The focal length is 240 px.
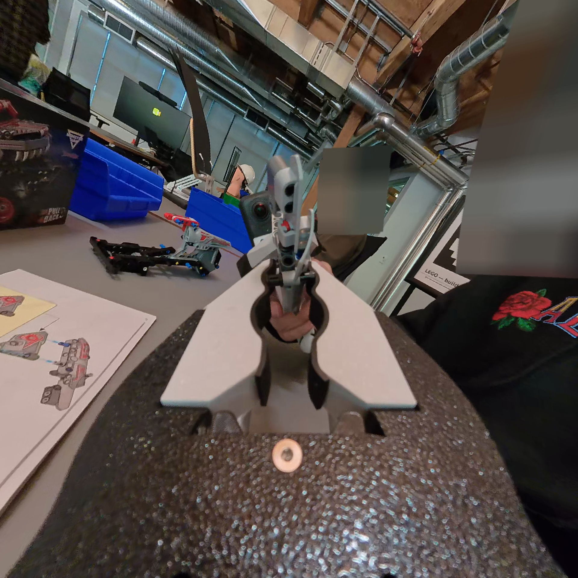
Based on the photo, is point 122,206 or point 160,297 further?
point 122,206

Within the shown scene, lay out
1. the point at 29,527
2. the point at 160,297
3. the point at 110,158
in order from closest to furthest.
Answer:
the point at 29,527 → the point at 160,297 → the point at 110,158

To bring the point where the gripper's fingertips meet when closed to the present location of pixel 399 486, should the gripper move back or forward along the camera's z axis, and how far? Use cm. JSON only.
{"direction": "back", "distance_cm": 10.7}

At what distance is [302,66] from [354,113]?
38.80 inches

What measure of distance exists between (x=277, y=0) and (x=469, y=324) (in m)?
4.700

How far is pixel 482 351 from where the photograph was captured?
0.292m

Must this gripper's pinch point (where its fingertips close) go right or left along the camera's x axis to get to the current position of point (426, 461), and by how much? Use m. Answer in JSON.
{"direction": "right", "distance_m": 0.029}

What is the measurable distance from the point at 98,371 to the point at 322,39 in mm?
4675

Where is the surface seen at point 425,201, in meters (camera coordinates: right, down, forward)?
(2.180, -1.404, 3.881)

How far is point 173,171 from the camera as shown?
3.755m

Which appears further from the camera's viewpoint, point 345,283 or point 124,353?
point 345,283

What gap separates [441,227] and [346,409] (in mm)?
891

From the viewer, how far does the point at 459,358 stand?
31.1 centimetres

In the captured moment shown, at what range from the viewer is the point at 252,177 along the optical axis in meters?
2.791

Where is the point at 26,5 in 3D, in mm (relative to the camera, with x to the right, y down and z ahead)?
(-1501, -1623, 1389)

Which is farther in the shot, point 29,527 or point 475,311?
point 475,311

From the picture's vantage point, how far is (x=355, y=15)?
9.908 feet

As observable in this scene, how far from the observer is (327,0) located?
296.6 centimetres

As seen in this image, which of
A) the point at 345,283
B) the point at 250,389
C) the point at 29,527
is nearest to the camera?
the point at 250,389

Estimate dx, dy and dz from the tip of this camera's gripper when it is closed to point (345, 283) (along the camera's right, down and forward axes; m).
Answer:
(0.998, -0.079, 4.133)

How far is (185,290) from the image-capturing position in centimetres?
36.0

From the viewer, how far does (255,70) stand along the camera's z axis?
468.8 centimetres

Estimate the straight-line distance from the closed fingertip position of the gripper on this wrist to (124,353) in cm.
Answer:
16.4

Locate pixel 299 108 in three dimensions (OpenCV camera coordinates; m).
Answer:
(0.202, -3.628, 4.866)

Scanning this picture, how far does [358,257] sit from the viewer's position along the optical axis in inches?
49.02

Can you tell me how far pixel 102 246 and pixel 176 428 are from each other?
0.351 m

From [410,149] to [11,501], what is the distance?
419.1 centimetres
